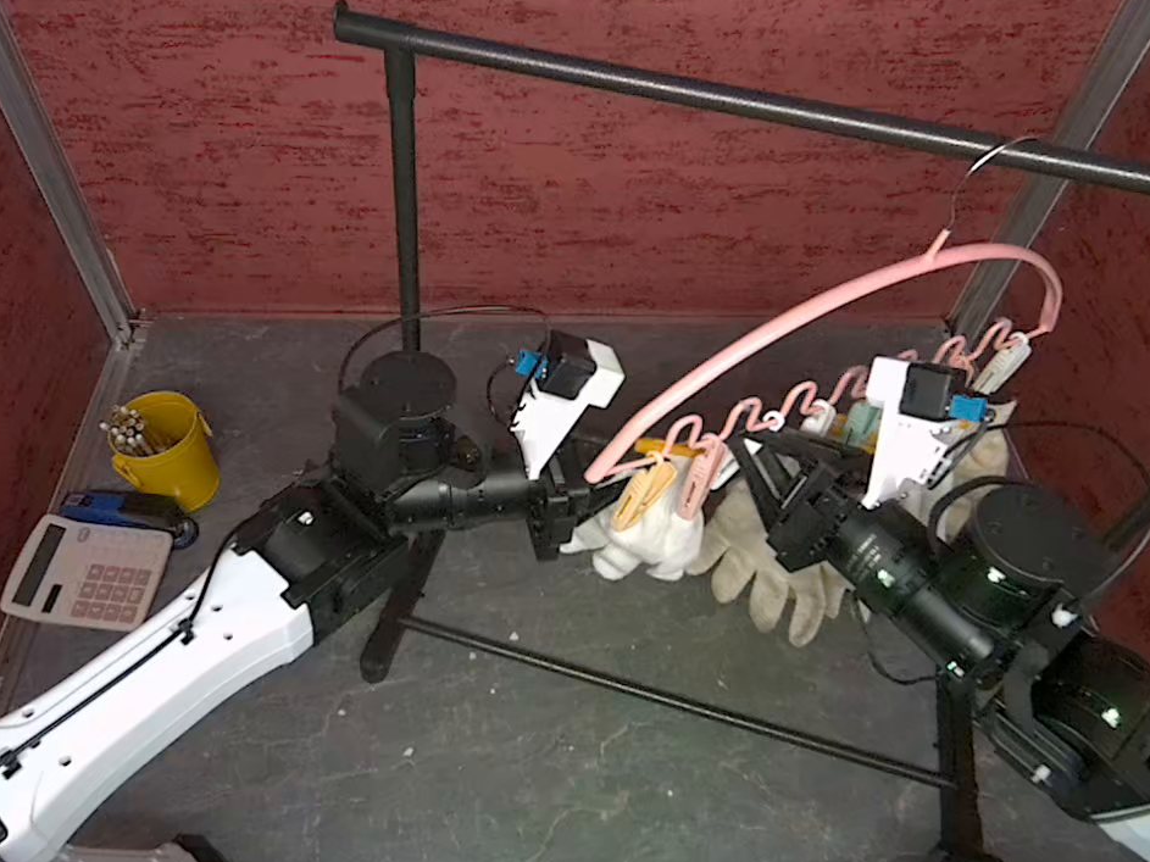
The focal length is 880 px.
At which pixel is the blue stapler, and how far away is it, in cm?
(155, 513), 97.5 cm
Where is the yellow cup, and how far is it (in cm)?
(164, 445), 94.6 cm
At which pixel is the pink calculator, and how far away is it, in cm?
(103, 563), 96.3 cm
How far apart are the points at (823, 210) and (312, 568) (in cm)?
86.8
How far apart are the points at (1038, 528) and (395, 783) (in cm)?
62.5
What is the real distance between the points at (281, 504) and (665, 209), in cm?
73.2
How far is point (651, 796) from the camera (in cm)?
83.7
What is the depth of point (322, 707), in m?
0.889
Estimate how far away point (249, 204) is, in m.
1.117
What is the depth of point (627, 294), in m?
1.227
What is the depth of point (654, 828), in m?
0.821
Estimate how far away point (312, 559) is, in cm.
50.9
